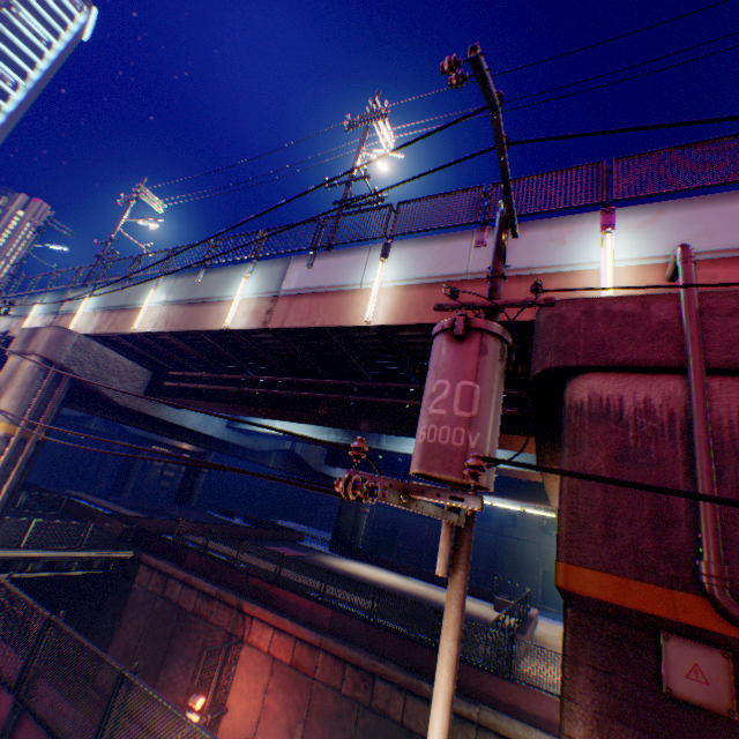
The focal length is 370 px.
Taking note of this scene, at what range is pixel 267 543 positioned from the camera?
33.6 meters

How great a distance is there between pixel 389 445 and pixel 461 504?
595 inches

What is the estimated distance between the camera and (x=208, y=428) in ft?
70.0

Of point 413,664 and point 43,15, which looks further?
point 43,15

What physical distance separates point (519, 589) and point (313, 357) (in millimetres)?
40071

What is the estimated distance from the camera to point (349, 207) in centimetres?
1270

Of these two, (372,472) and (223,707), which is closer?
(223,707)

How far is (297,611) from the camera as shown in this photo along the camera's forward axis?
15.7 meters

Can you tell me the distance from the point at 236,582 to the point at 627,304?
62.9ft

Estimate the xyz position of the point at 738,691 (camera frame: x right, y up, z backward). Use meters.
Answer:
(3.94, -3.43, -3.95)

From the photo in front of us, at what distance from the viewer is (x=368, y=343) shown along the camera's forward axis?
419 inches

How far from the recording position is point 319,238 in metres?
11.2

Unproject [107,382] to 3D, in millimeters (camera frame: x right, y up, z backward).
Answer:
(-11778, -598, -16641)

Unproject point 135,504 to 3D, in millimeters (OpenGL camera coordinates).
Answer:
(-24304, -13982, -38406)

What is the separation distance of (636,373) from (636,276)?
2412 mm

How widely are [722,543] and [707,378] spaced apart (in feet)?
7.01

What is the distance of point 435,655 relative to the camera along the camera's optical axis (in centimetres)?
1295

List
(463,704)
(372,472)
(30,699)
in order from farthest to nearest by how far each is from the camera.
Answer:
(372,472)
(463,704)
(30,699)

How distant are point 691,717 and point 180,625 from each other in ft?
66.7

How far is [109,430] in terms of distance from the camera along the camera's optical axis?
41.9m

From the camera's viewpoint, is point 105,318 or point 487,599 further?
point 487,599

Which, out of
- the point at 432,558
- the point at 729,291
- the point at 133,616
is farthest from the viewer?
the point at 432,558

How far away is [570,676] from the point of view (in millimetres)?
4602
